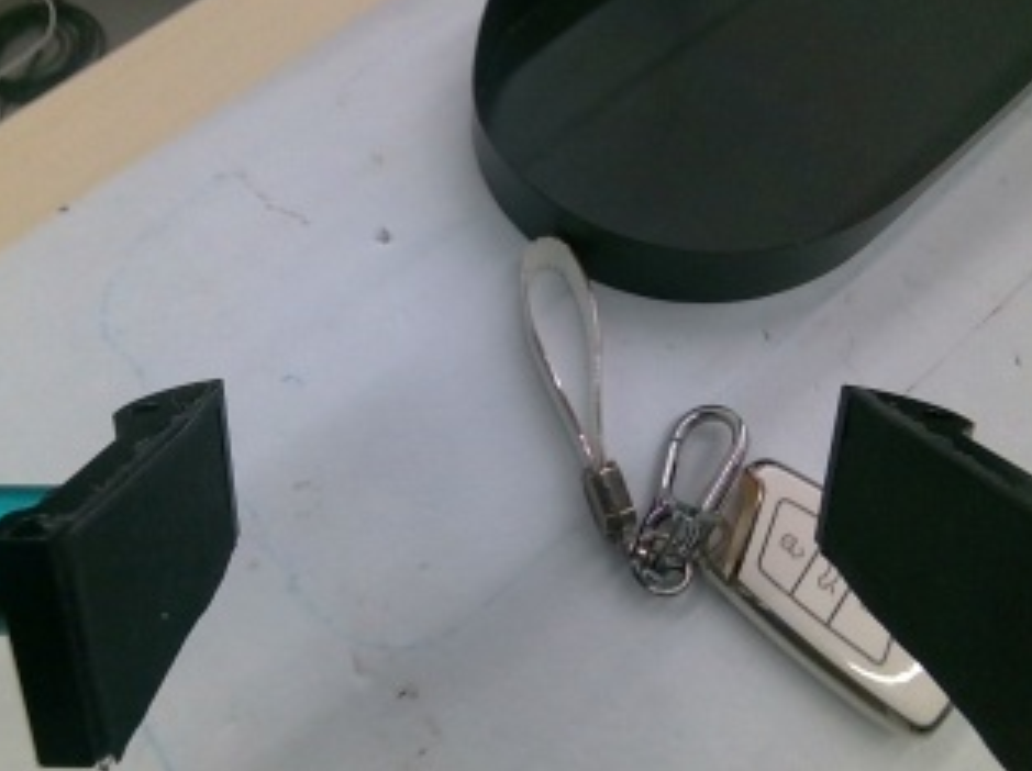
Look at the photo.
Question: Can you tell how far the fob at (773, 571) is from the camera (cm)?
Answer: 17.8 cm

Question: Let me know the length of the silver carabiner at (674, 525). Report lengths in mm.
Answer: 56 mm

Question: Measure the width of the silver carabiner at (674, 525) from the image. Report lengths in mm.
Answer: 17 mm

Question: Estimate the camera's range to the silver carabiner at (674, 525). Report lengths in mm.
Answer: 190 mm

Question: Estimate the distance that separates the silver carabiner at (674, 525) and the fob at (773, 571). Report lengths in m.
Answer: 0.026 m

